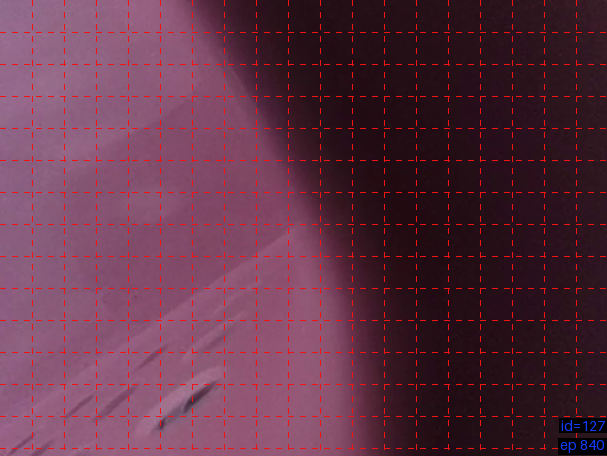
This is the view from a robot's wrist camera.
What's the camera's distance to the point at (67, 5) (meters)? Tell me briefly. Looks like 0.090 m.
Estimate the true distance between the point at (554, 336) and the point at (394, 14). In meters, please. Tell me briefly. Roughly 0.067 m.
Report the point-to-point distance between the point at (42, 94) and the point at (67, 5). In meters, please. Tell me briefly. The distance is about 0.018 m.
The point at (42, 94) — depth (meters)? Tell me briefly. Close to 0.092 m.
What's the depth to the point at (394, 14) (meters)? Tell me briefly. Estimated at 0.089 m.
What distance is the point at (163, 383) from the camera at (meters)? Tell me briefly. It's about 0.096 m away.
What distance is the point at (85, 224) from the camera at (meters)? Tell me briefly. Estimated at 0.094 m.
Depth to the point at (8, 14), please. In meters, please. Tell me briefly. The camera is 0.091 m from the point at (8, 14).
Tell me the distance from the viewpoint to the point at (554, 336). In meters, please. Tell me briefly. Approximately 0.091 m.
